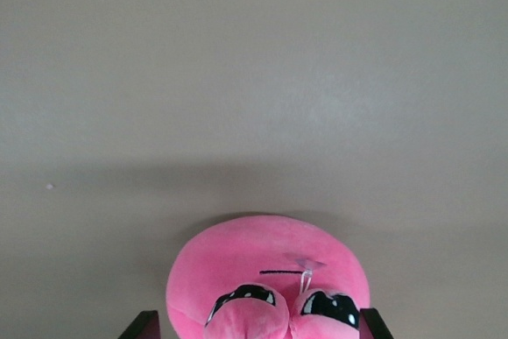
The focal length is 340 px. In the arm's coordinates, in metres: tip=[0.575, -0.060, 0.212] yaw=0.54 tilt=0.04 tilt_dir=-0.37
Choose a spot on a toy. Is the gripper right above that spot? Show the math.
Toy: at (267, 318)
Going straight down, the gripper lands at: (264, 242)
Error right in the image ≈ 0.002 m
Error up in the image ≈ -0.027 m
Image right, in the arm's axes = (cos(yaw), sin(yaw)) = (cos(0.54), sin(0.54)) = (0.858, 0.514)
Image up, in the arm's axes = (-sin(yaw), cos(yaw)) = (-0.514, 0.858)
Move = error right × image right + error up × image up = 0.002 × (0.858, 0.514) + (-0.027) × (-0.514, 0.858) = (0.016, -0.022) m
Goal = tip + move = (0.575, -0.060) + (0.016, -0.022) = (0.591, -0.082) m
Length of the move = √(0.016² + (-0.022)²) = 0.027 m
Lined up (within 0.02 m)? 0.027 ≥ 0.02, so no
